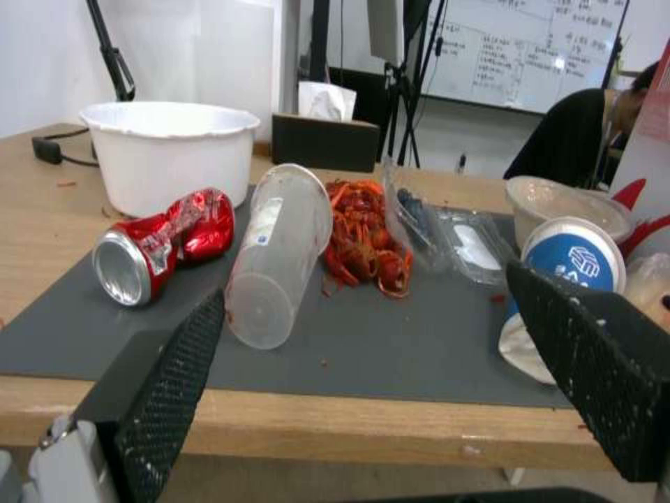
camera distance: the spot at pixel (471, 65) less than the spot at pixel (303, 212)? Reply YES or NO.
NO
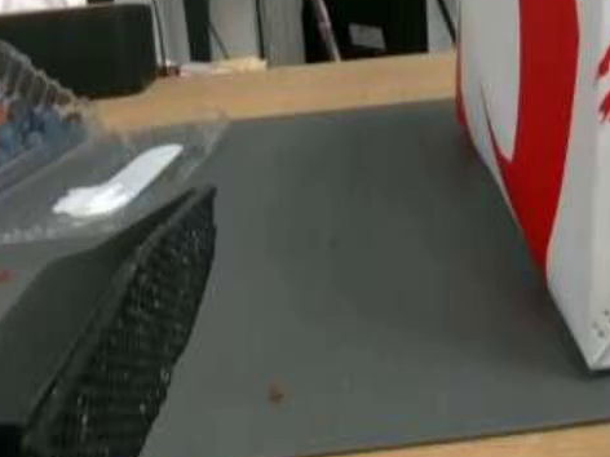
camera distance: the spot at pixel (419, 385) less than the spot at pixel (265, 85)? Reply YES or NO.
YES
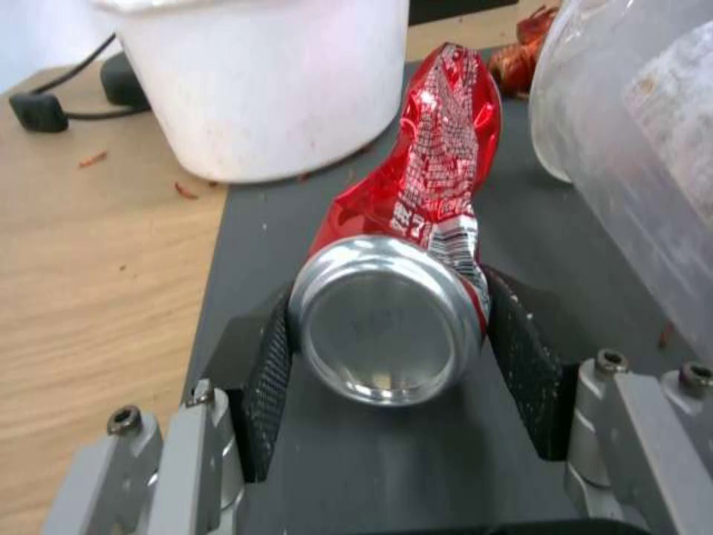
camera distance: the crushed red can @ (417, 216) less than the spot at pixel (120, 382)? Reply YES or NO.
YES
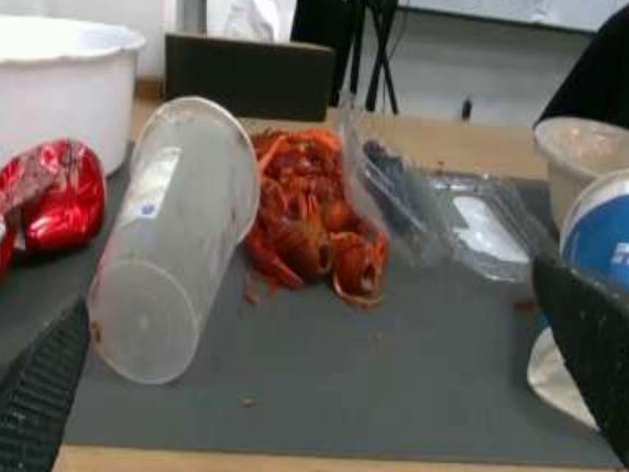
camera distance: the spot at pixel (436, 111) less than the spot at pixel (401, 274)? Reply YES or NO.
NO
